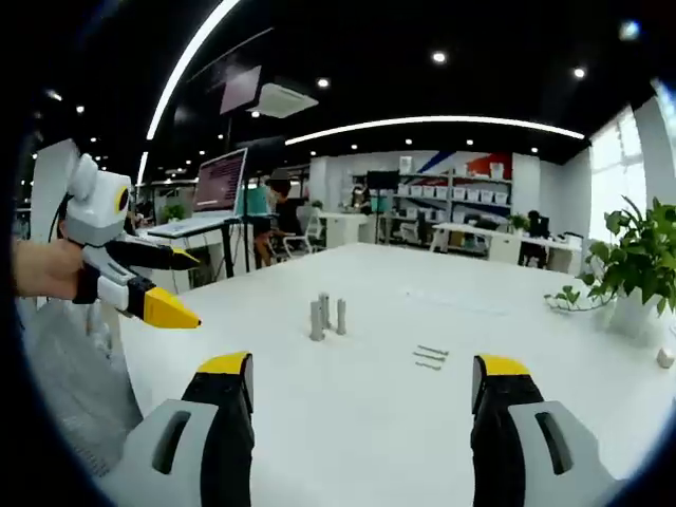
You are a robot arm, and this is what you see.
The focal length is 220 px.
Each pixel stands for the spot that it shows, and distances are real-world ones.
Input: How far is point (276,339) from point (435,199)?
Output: 523.6 centimeters
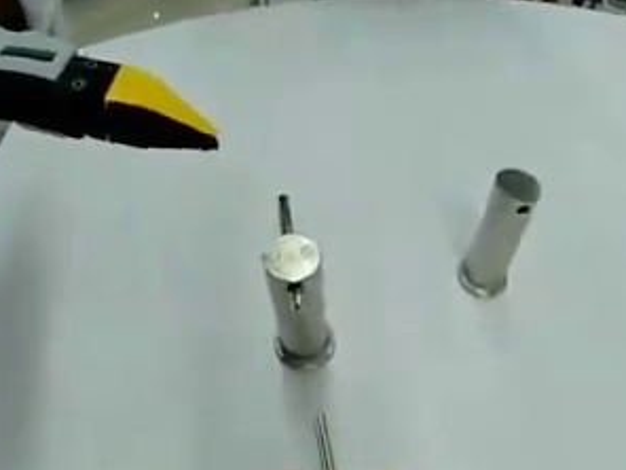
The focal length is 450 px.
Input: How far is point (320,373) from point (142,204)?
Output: 15.4 centimeters
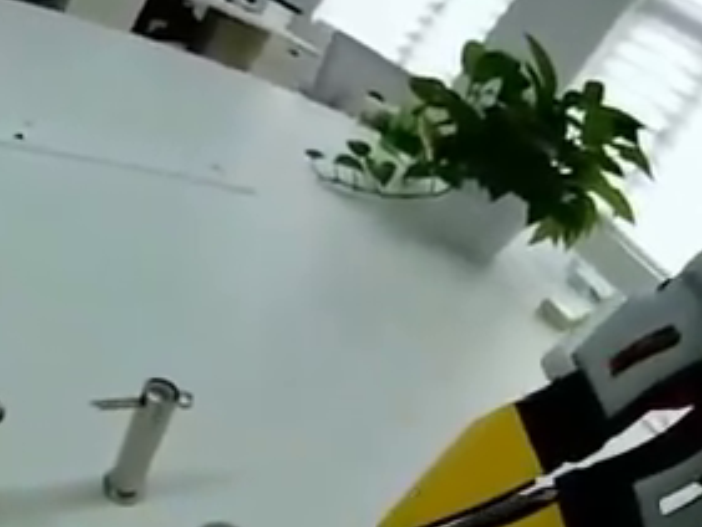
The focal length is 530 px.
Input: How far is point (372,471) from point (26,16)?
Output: 85.4 centimeters
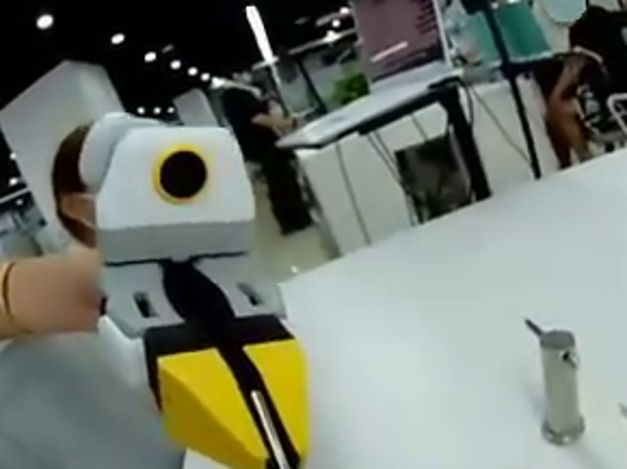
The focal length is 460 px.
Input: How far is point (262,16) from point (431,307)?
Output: 515.9 centimeters
